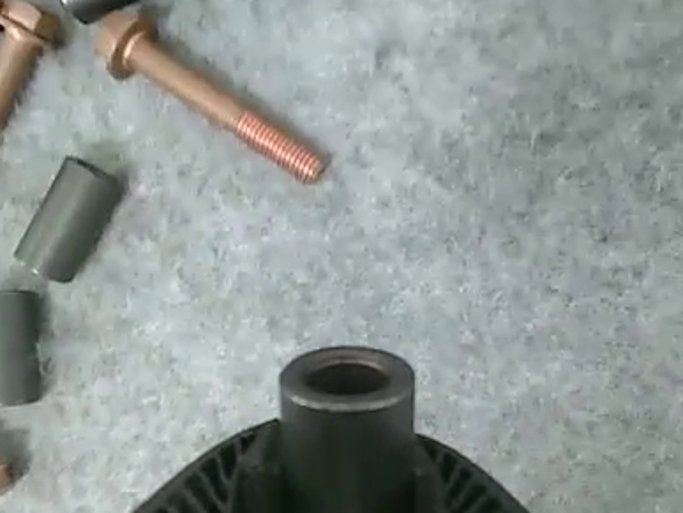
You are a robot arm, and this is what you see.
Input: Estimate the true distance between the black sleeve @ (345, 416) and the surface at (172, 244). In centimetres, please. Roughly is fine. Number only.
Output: 15
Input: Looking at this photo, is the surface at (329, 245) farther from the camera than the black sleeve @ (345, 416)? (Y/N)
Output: Y
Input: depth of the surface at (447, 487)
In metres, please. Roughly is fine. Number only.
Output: 0.11
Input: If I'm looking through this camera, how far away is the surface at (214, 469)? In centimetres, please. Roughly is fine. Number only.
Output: 12
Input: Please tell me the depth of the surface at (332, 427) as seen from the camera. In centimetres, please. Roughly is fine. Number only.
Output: 11
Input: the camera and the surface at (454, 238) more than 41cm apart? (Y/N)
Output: N
